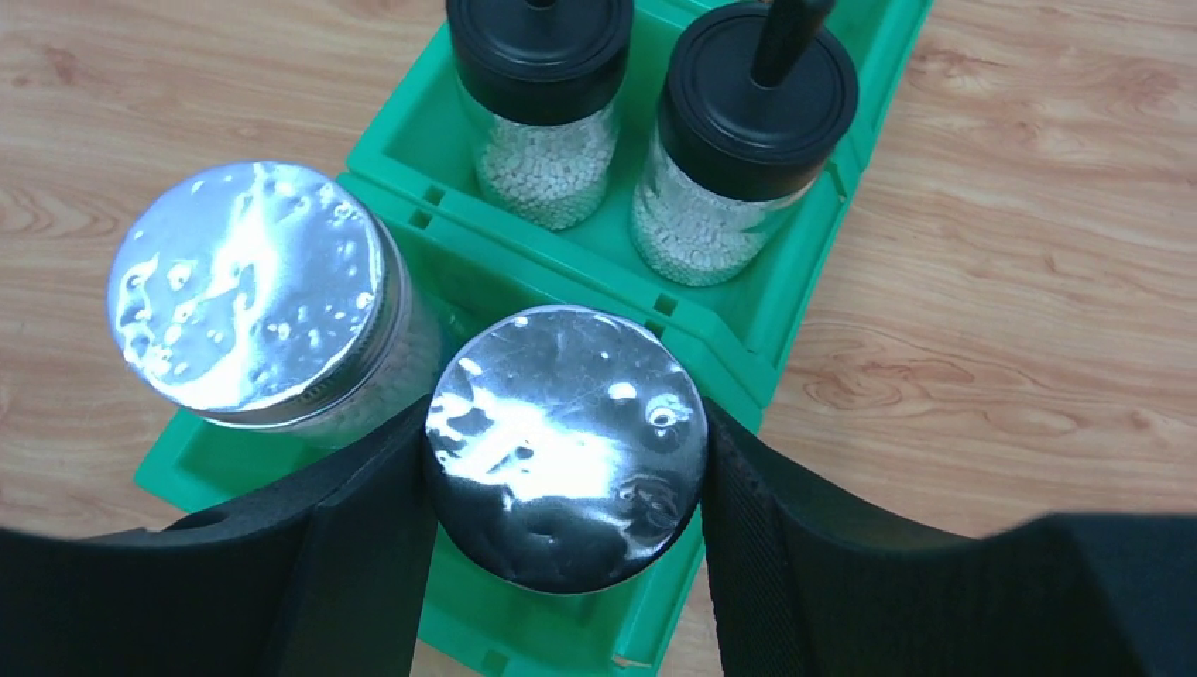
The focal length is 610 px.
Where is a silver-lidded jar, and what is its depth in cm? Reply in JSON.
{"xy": [275, 327], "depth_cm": 12.1}
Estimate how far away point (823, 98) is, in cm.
18.9
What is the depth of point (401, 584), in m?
0.112
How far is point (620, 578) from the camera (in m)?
0.113
